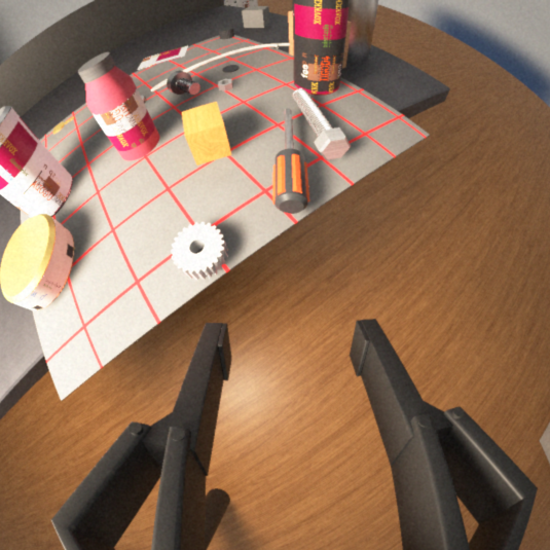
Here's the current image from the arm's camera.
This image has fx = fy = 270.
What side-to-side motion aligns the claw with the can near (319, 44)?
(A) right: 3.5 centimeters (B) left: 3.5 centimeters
(A)
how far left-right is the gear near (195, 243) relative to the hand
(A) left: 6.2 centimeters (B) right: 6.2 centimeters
(A)
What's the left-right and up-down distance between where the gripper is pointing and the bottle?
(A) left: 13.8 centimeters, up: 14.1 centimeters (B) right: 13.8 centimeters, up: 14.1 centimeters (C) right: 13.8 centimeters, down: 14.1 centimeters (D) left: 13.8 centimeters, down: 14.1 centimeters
(A)
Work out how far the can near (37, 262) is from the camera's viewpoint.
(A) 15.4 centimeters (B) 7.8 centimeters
(A)
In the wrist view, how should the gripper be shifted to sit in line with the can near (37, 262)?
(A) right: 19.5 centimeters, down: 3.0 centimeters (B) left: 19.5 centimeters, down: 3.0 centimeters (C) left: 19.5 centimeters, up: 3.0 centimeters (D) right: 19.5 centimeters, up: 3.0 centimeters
(C)
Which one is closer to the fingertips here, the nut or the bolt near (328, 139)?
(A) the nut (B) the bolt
(B)
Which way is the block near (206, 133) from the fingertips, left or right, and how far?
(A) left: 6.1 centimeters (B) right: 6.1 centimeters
(A)
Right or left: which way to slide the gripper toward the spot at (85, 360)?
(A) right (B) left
(B)
